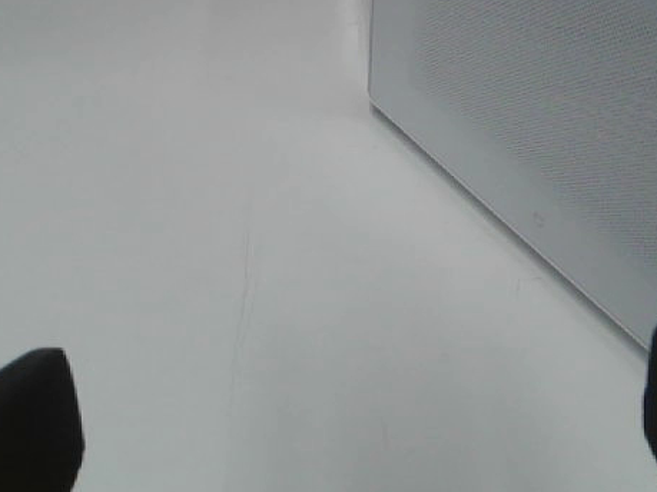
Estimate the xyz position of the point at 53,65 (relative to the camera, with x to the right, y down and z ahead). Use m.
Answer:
(-0.227, -0.150, 0.596)

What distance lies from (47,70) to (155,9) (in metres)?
0.114

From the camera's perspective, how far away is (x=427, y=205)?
0.486 meters

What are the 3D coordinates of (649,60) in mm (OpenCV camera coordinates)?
(144, -83, 309)

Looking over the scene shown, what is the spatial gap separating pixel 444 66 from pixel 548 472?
0.246 metres

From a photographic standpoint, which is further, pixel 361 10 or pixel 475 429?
pixel 361 10

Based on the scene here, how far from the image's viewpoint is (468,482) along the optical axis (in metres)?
0.366

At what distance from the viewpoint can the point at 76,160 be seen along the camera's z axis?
0.524 m

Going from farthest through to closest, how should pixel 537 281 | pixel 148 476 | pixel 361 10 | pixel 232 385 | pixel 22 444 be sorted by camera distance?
pixel 361 10
pixel 537 281
pixel 232 385
pixel 148 476
pixel 22 444

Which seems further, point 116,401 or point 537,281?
point 537,281

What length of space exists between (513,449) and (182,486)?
0.564ft

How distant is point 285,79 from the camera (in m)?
0.576

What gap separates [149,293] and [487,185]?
0.228m

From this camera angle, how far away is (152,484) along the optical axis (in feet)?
1.225

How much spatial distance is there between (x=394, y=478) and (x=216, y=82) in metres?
0.350

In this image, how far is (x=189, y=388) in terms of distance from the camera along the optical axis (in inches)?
15.98

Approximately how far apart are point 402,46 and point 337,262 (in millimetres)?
153

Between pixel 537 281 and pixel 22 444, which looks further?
pixel 537 281

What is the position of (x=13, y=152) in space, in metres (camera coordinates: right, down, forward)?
(-0.230, -0.069, 0.532)

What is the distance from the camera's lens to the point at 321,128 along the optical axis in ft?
1.764

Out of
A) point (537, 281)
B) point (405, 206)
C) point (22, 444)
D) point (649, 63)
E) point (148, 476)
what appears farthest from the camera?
point (405, 206)

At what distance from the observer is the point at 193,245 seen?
47.1 centimetres

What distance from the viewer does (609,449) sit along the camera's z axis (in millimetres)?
374
